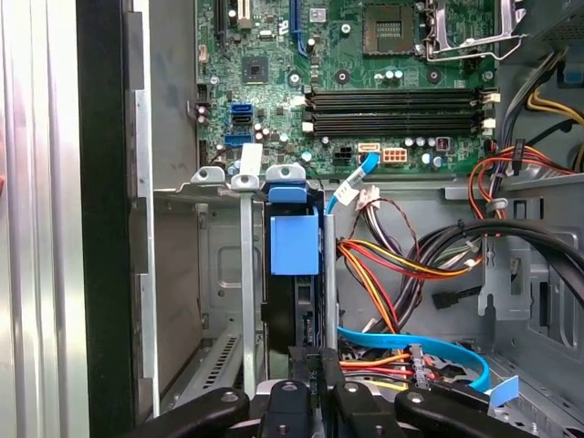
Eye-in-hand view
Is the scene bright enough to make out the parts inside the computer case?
Yes, the scene is well lit and the parts are easy to make out.
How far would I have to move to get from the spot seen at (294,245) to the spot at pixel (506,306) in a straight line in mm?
Roughly 186 mm.
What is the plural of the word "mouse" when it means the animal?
Mice
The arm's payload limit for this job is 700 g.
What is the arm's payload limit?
700 g
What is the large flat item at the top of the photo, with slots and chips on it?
A computer motherboard
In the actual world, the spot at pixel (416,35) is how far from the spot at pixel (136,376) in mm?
roughly 308 mm
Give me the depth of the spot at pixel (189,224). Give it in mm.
Its depth is about 284 mm.
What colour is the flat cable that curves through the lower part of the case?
Bright blue
